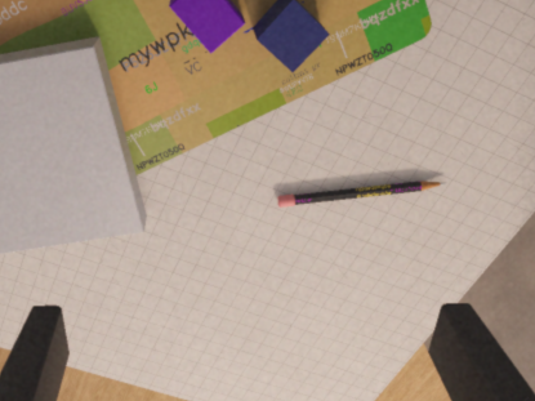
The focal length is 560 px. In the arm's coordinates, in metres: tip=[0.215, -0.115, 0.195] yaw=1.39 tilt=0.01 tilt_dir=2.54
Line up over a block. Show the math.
Block: at (206, 10)
Where the gripper would land: (215, 30)
Offset right in the picture ≈ -0.005 m
Offset up in the picture ≈ 0.011 m
Picture right, in the arm's axes = (cos(yaw), sin(yaw)) = (cos(1.39), sin(1.39)) = (0.180, 0.984)
Picture up, in the arm's axes = (-sin(yaw), cos(yaw)) = (-0.984, 0.180)
Move = offset right × picture right + offset up × picture up = -0.005 × (0.180, 0.984) + 0.011 × (-0.984, 0.180) = (-0.012, -0.003) m
New position = tip + move = (0.215, -0.115) + (-0.012, -0.003) = (0.203, -0.118) m
Length of the move = √((-0.012)² + (-0.003)²) = 0.012 m
Lined up before the move (within 0.02 m)? 0.012 < 0.02, so yes
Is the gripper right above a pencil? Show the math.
Pencil: at (356, 192)
Where the gripper would land: (215, 30)
Offset right in the picture ≈ 0.108 m
Offset up in the picture ≈ -0.124 m
Picture right, in the arm's axes = (cos(yaw), sin(yaw)) = (cos(1.39), sin(1.39)) = (0.180, 0.984)
Picture up, in the arm's axes = (-sin(yaw), cos(yaw)) = (-0.984, 0.180)
Move = offset right × picture right + offset up × picture up = 0.108 × (0.180, 0.984) + (-0.124) × (-0.984, 0.180) = (0.141, 0.084) m
New position = tip + move = (0.215, -0.115) + (0.141, 0.084) = (0.356, -0.031) m
Length of the move = √(0.141² + 0.084²) = 0.164 m
Lined up (within 0.02 m)? 0.164 ≥ 0.02, so no
